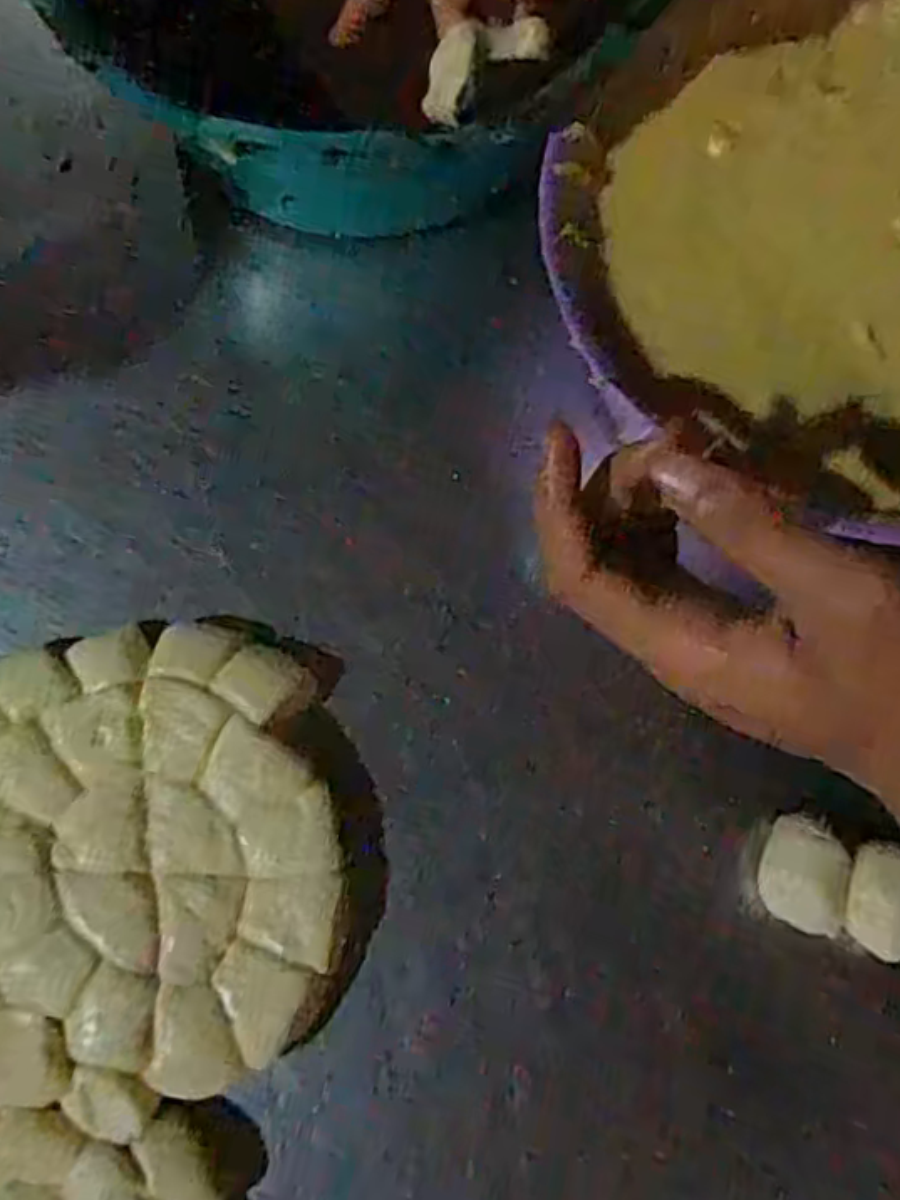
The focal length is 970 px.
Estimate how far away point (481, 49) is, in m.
0.410
